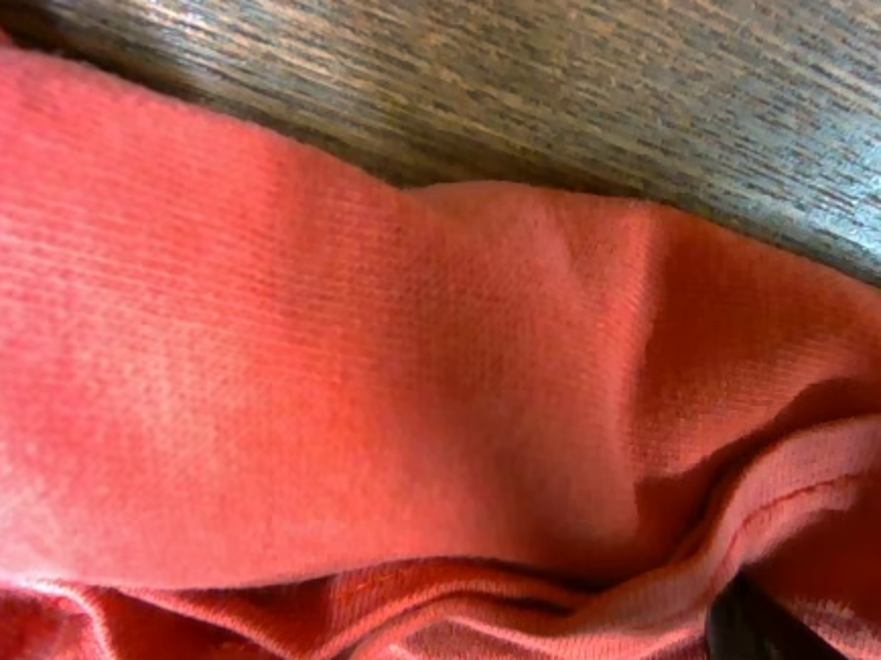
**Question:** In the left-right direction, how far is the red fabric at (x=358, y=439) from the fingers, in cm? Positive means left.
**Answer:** 1.7

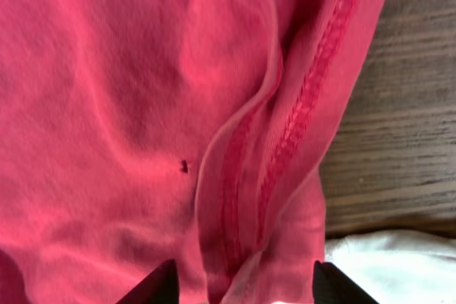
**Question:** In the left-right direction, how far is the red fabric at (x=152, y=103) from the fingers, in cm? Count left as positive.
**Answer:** 3.2

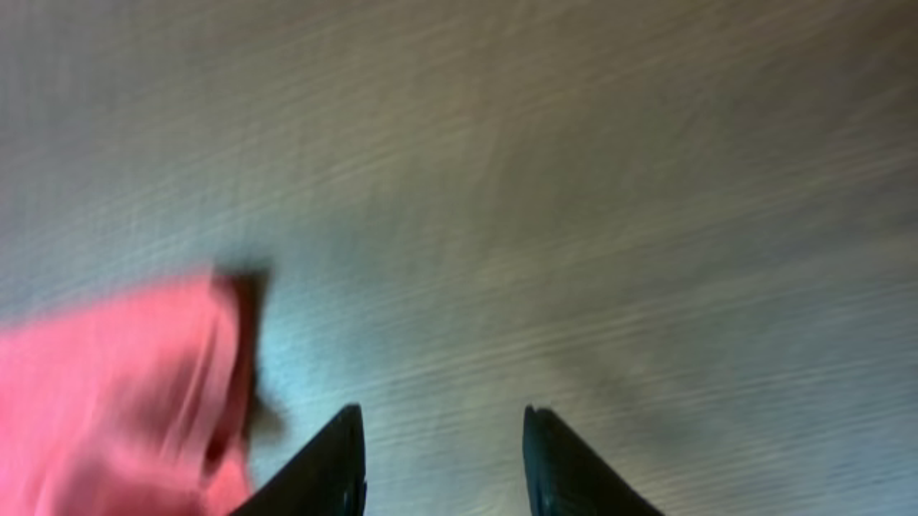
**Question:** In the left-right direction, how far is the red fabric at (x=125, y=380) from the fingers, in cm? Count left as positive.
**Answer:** 12.6

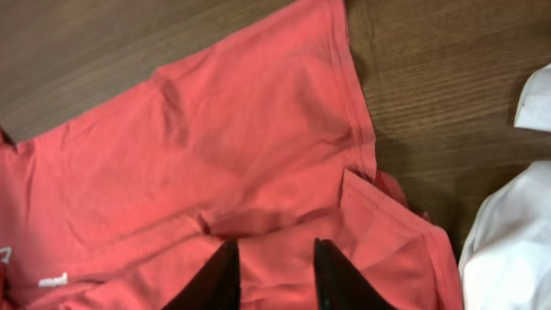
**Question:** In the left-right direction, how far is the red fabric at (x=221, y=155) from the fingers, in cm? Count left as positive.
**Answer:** 5.3

